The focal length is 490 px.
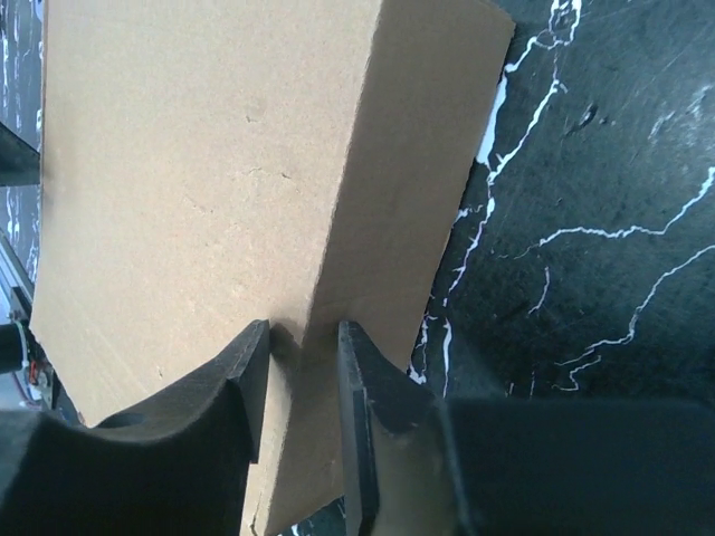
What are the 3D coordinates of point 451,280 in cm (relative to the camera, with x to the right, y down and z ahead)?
(3.3, 0.5, 17.6)

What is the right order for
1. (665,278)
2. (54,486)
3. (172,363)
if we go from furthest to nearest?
(172,363)
(665,278)
(54,486)

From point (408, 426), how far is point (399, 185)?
9.0 centimetres

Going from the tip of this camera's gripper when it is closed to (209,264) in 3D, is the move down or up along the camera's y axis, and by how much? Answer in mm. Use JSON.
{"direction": "up", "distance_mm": 21}

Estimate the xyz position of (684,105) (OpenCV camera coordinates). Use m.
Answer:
(0.082, -0.041, 0.126)

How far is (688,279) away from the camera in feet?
0.422

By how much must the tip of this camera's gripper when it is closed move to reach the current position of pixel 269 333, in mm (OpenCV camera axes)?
(-10, 1, 3)

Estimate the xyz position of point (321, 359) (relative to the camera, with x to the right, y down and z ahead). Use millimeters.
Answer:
(-12, 28, 150)

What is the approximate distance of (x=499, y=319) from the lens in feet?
0.539

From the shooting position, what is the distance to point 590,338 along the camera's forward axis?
0.479 feet

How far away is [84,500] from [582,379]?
0.462ft

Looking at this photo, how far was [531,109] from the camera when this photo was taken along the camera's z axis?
152mm

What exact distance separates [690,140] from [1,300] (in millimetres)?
862

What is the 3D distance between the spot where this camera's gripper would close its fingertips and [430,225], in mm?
55

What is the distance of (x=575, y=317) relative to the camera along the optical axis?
14.8 cm

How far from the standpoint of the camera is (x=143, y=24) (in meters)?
0.197

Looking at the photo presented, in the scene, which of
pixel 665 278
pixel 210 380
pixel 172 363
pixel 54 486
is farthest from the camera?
pixel 172 363

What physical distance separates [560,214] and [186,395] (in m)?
0.118

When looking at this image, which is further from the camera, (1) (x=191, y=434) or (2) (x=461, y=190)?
(2) (x=461, y=190)

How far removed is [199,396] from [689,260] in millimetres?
124

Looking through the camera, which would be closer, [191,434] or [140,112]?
[191,434]

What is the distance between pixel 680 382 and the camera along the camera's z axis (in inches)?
5.18

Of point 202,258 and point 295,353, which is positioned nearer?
point 295,353

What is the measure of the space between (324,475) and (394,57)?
0.460 ft

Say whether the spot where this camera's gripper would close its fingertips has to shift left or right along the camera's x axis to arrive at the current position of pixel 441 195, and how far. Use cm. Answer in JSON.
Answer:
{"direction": "right", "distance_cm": 4.5}

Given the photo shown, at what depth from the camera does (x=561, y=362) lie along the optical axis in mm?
152

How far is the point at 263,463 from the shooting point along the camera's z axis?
15.9 centimetres
